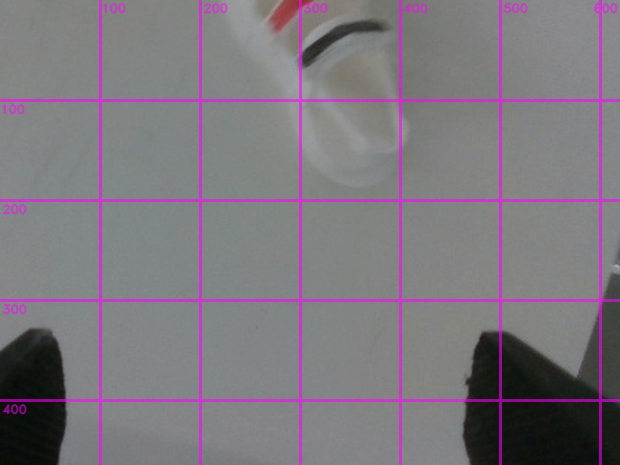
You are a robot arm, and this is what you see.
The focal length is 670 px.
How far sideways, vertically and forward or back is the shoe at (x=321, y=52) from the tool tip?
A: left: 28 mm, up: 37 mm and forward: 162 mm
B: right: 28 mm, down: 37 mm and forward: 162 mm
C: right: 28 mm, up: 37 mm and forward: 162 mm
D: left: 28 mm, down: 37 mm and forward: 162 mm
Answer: C: right: 28 mm, up: 37 mm and forward: 162 mm
